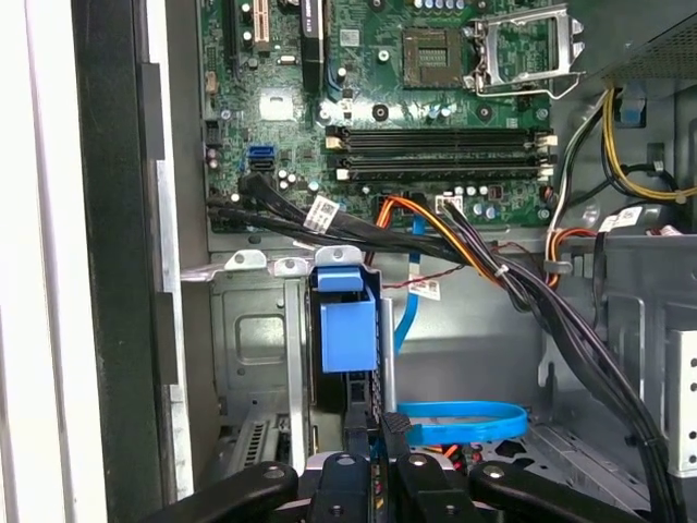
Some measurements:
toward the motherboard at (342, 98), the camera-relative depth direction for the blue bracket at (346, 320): farther
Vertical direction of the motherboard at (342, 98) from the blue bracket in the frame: up
